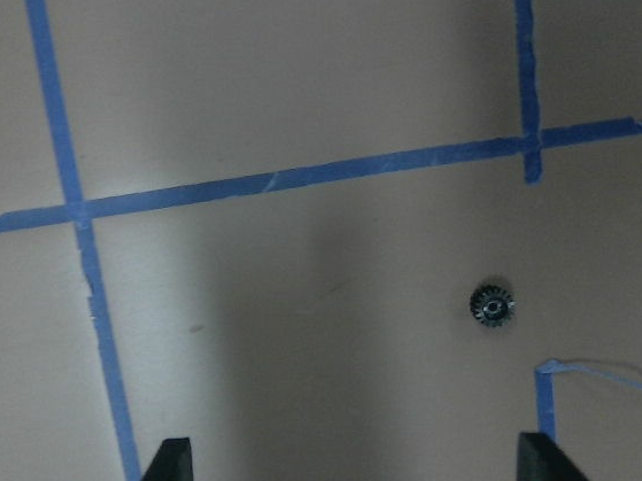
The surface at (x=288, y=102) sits 27.7 cm from the camera.
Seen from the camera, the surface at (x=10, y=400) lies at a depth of 29.5 cm.
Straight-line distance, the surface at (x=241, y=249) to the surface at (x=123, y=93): 10.1 cm.
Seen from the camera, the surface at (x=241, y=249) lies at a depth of 28.7 cm.
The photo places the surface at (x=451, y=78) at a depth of 27.9 cm.
